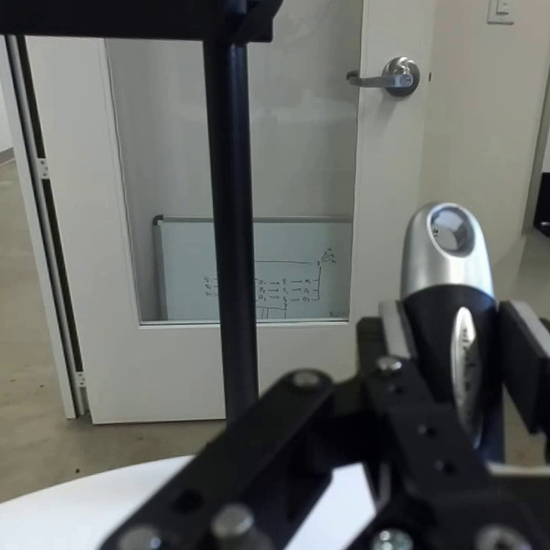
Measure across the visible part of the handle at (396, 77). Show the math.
Actual span ≈ 14.0 cm
Edges: (363, 87), (418, 71)
Span in the image = √((418 − 363)² + (87 − 71)²) = 57 px
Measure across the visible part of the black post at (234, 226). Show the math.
Actual span ≈ 2.8 cm
Edges: (214, 228), (252, 226)
Span in the image = √((252 − 214)² + (228 − 226)²) = 38 px
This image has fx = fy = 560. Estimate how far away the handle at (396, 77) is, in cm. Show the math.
Distance from the camera = focal length × actual span ÷ span in the image = 560 × 14.0 ÷ 57 = 137.5 cm
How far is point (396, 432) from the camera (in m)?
0.098
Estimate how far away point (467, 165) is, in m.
1.649
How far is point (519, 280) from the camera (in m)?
1.855
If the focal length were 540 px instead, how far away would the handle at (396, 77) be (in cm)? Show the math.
Distance from the camera = focal length × actual span ÷ span in the image = 540 × 14.0 ÷ 57 = 132.6 cm
